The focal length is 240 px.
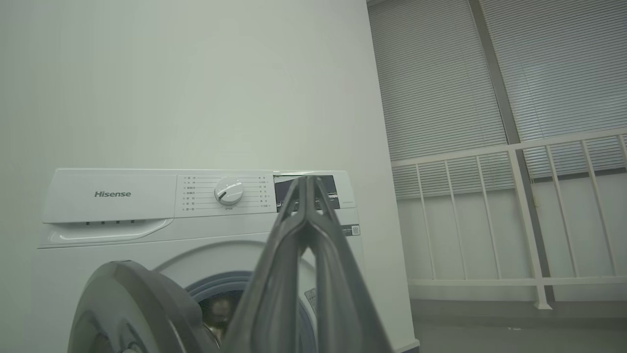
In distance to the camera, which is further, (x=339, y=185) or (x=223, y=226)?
(x=339, y=185)

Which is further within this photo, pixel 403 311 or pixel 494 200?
pixel 494 200

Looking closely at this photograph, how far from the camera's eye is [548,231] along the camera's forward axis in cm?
133.4

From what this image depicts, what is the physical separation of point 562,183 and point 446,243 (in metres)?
0.75

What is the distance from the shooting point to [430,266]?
168.0 centimetres

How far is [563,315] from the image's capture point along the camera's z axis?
119.1cm

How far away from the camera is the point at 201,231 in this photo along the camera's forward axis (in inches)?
17.59

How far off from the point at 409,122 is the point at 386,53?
2.125ft

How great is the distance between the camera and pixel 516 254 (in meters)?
1.39

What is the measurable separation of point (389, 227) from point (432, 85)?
1263 mm

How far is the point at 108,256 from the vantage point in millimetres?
385

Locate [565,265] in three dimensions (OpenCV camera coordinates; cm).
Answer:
(142.6, 55.4, 127.5)

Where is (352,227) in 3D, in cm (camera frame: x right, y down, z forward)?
(9.3, 13.7, 55.9)

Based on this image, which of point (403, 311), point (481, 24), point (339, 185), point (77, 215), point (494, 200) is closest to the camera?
point (77, 215)

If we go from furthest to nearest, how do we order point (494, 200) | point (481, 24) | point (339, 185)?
1. point (481, 24)
2. point (494, 200)
3. point (339, 185)

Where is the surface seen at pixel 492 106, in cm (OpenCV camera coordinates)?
(126.8, -43.7, 166.3)

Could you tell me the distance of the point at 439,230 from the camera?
1.67 meters

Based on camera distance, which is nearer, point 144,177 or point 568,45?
point 144,177

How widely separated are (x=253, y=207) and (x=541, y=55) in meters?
2.17

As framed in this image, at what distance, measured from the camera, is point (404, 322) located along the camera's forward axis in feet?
3.99

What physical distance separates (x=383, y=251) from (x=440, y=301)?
77.6cm

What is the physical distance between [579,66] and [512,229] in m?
1.12

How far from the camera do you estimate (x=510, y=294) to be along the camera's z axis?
4.593ft
